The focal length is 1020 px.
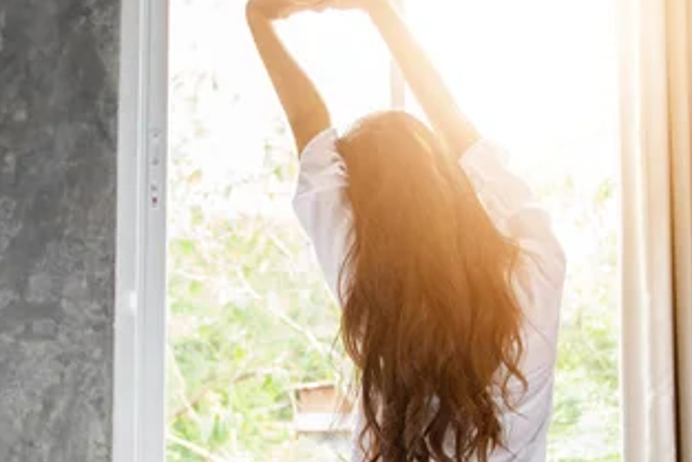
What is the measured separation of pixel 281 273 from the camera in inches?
105

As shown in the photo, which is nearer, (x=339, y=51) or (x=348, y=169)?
(x=348, y=169)

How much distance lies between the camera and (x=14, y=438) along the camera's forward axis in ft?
8.03

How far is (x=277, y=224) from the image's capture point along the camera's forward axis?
2.68 m

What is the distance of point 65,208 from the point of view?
253 cm

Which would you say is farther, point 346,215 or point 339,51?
point 339,51

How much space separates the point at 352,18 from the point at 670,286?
108cm

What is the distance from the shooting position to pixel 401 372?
1466 millimetres

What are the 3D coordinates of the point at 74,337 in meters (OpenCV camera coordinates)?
(-0.66, 0.26, 2.48)

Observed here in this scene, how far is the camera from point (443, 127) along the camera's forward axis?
5.89 feet

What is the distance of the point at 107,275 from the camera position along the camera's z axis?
8.23 feet

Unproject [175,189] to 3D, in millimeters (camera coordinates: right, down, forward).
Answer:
(-443, -108, 2670)

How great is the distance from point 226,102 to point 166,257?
44 centimetres

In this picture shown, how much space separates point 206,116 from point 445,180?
128 centimetres

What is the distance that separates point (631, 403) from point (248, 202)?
3.57ft

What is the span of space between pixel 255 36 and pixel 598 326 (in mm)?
1290

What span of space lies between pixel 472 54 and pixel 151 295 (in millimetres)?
1056

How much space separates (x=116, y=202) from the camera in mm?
2536

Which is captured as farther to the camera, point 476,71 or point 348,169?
point 476,71

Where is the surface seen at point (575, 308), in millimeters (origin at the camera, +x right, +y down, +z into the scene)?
(612, 207, 2717)

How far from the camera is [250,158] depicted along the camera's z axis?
270 centimetres
